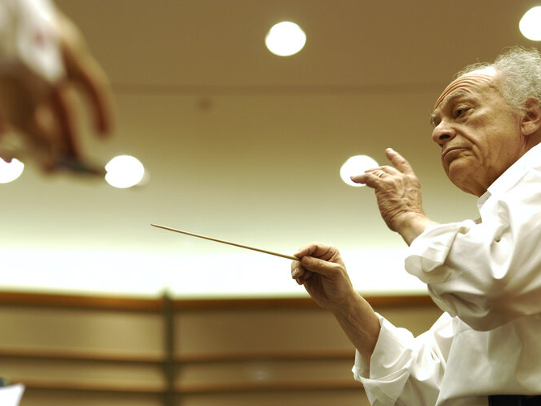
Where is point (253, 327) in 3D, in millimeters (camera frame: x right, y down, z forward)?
(-114, 831, 4712)

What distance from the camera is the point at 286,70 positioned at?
11.1 ft

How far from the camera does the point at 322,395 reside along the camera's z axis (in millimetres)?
4547

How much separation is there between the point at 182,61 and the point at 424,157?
1.53m

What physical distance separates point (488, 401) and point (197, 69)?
7.81 ft

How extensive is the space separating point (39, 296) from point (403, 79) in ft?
8.70

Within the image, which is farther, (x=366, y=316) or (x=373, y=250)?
(x=373, y=250)

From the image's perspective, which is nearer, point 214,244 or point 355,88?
point 355,88

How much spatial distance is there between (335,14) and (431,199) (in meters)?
1.78

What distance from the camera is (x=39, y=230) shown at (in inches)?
173

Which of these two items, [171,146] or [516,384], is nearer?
[516,384]

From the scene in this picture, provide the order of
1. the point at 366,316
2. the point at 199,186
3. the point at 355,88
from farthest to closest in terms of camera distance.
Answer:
1. the point at 199,186
2. the point at 355,88
3. the point at 366,316

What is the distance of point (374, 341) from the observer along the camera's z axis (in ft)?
5.43

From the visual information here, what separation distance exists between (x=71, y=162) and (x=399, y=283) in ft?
14.9

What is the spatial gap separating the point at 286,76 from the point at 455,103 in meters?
1.86

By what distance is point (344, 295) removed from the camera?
162cm

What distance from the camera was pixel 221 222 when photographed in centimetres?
455

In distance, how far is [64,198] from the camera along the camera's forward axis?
13.8 feet

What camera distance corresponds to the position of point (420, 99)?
3.59 m

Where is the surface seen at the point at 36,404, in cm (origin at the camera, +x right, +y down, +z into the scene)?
(-144, 125, 434)

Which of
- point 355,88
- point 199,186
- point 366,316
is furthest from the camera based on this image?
point 199,186

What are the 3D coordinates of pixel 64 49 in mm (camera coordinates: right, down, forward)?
(-155, -115, 528)

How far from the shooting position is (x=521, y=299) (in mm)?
1237
